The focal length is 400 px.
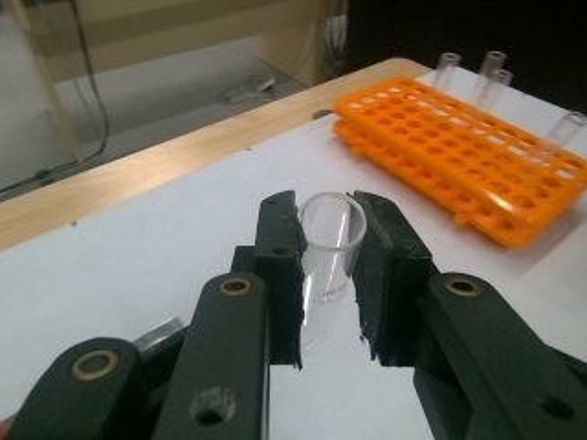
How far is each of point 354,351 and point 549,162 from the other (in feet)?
0.851

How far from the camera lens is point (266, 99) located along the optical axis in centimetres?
189.9

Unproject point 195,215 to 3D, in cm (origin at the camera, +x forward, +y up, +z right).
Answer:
(37.9, 0.4, -9.4)

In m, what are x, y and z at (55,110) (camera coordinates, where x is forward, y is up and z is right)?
(1.418, 0.397, -0.864)

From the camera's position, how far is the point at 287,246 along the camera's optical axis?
3.25 inches

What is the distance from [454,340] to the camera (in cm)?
6.3

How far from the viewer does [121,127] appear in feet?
5.530

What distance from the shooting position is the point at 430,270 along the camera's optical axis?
0.079 m

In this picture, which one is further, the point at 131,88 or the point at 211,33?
the point at 131,88

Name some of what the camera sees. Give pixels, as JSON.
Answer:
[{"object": "clear tube", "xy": [331, 248]}]

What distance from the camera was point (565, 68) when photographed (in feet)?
3.379

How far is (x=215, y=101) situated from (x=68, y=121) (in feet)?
2.155

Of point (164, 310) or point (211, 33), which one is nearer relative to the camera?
point (164, 310)

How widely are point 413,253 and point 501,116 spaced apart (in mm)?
530

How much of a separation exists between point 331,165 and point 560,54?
0.946 m

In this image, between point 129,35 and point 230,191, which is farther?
point 129,35

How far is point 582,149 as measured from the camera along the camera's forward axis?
477mm

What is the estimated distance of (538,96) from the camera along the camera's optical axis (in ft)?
3.636
